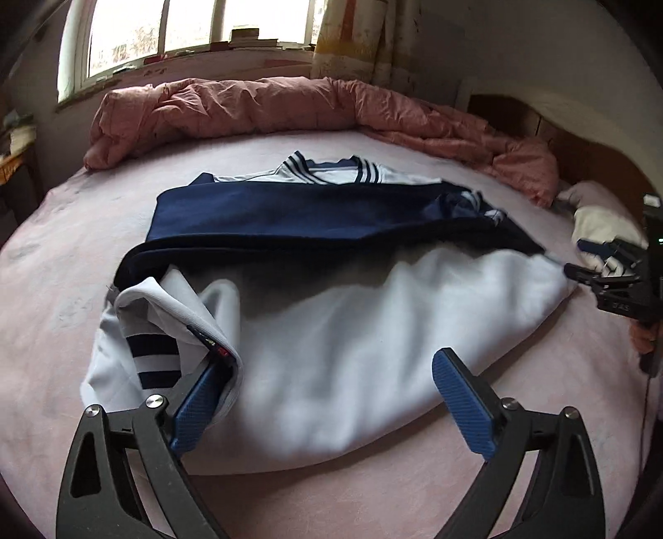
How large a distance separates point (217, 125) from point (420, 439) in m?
0.835

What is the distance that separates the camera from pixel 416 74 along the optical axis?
98.4 centimetres

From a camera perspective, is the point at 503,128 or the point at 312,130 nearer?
the point at 312,130

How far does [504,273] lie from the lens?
0.795ft

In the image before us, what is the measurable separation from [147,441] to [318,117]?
928mm

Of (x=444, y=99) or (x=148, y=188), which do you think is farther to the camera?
(x=444, y=99)

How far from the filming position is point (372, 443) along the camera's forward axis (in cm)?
12.6

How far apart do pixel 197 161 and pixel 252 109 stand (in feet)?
1.048

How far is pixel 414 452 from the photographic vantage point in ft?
0.397

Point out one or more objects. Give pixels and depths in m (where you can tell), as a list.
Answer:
- crumpled salmon-pink quilt (290, 107): 0.693 m
- striped collar (327, 168): 0.461 m
- pale pink bedsheet (373, 497)
- window (187, 33)

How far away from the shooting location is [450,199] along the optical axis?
0.365 metres

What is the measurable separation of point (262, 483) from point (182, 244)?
16.7 centimetres

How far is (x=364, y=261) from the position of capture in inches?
8.79

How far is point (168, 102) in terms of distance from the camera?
1.659ft

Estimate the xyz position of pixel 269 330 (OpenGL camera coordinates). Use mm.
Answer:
(-40, -36, -164)

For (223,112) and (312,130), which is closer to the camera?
(223,112)

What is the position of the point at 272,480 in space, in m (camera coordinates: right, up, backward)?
(-0.030, -0.109, -0.102)

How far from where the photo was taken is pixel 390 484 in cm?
10.6
